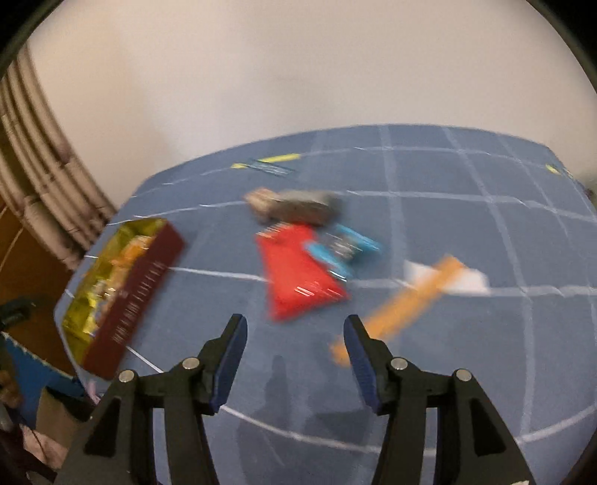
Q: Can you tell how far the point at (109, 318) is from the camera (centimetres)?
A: 19.5
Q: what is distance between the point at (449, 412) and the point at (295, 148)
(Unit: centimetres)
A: 43.2
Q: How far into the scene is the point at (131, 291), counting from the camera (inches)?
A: 8.9
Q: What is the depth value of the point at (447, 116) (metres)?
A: 0.304
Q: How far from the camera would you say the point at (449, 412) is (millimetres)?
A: 50
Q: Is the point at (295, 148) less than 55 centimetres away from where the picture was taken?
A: Yes.
